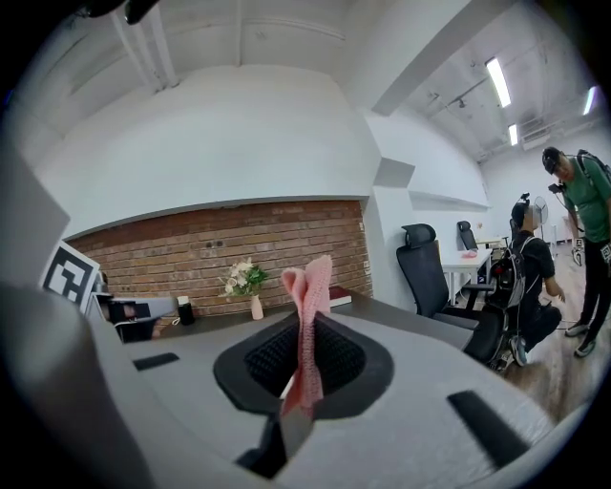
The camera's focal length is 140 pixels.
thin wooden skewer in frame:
false
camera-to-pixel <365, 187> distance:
0.997 meters
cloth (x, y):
<309, 287>
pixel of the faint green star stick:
not visible
